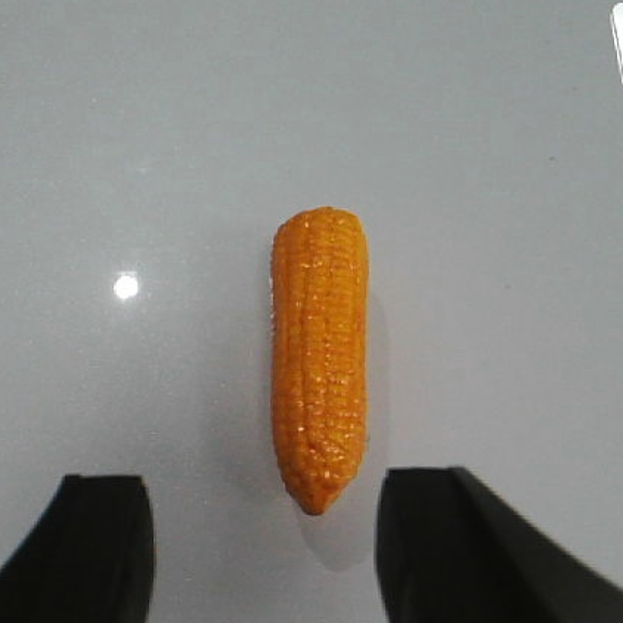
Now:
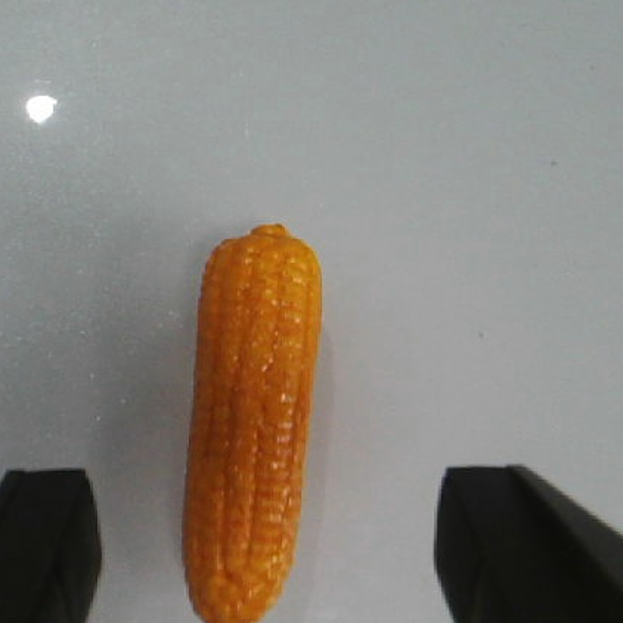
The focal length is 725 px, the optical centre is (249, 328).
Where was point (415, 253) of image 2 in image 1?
[444, 232]
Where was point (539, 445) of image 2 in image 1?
[571, 367]
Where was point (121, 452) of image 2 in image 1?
[220, 393]
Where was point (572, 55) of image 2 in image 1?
[555, 84]
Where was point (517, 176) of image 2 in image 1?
[522, 171]
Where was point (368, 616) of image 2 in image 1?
hidden
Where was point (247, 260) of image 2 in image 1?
[305, 224]
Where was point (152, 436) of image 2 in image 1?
[244, 380]
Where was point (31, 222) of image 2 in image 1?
[143, 237]
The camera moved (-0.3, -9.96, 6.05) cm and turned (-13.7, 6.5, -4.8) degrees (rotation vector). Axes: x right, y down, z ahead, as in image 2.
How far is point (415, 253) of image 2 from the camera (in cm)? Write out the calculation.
In image 1: (444, 232)
Lens distortion: small
With the camera's turn undone = (444, 232) rotated by (13.7, -6.5, 4.8) degrees = (382, 65)
Shift in y = 65 - 253 = -188 px
Pixels from centre = 65 - 328 = -263 px
Depth = (focal length · move down - pixels from centre · move ahead) / shift = (725 · (-9.96) - (-263) · 6.05) / (-188) = (-7221 - (-1591.15)) / (-188) = -5629.85 / (-188) = 29.9 cm
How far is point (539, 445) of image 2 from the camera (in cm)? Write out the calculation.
In image 1: (571, 367)
Lens distortion: small
With the camera's turn undone = (571, 367) rotated by (13.7, -6.5, 4.8) degrees = (483, 217)
Shift in y = 217 - 445 = -228 px
Pixels from centre = 217 - 328 = -111 px
Depth = (focal length · move down - pixels from centre · move ahead) / shift = (725 · (-9.96) - (-111) · 6.05) / (-228) = (-7221 - (-671.55)) / (-228) = -6549.45 / (-228) = 28.7 cm
